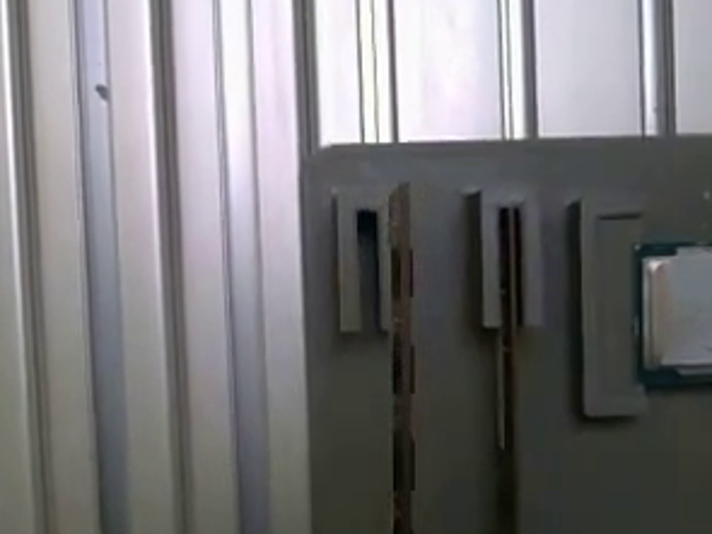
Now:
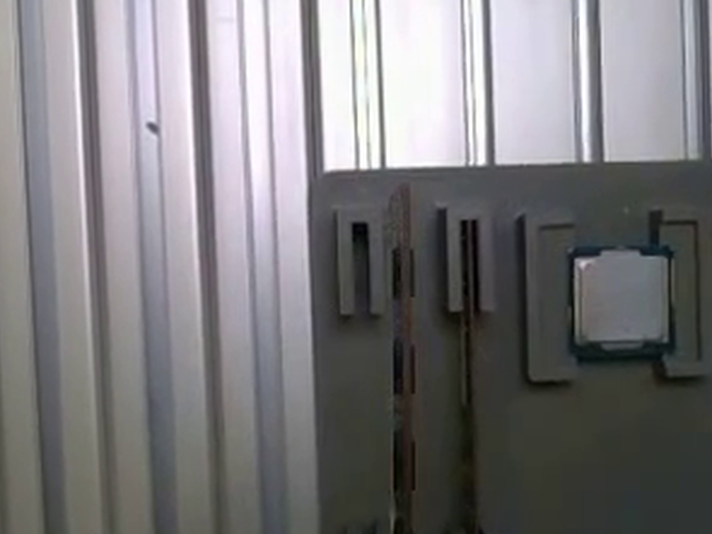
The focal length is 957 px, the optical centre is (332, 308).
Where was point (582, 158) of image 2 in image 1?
[647, 129]
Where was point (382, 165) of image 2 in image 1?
[394, 138]
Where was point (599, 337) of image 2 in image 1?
[675, 359]
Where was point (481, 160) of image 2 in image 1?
[520, 132]
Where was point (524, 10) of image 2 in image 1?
out of view
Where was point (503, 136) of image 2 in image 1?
[546, 102]
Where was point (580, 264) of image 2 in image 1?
[651, 266]
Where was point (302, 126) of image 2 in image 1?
[293, 89]
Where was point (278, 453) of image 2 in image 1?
[262, 505]
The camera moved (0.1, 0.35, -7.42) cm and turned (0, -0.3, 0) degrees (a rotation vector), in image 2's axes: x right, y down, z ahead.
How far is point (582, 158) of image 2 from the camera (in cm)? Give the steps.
Match in image 1: (647, 129)
Lens distortion: small
Without the rotation = (647, 129) rotated by (0, 0.3, 0) degrees = (653, 129)
Disparity in x = 653 - 582 = 71 px
Pixels from centre = 653 - 332 = 321 px
Depth = (focal length * move right - pixels from centre * move ahead) / disparity = (957 * 0.1 - 321 * (-7.42)) / 71 = (95.7 - (-2381.82)) / 71 = 2477.52 / 71 = 34.9 cm
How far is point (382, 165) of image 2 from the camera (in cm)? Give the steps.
Match in image 1: (394, 138)
Lens distortion: small
Without the rotation = (394, 138) rotated by (0, 0.3, 0) degrees = (399, 138)
Disparity in y = 138 - 165 = -27 px
Pixels from centre = 138 - 308 = -170 px
Depth = (focal length * move down - pixels from centre * move ahead) / disparity = (957 * 0.35 - (-170) * (-7.42)) / (-27) = (334.95 - 1261.4) / (-27) = -926.45 / (-27) = 34.3 cm
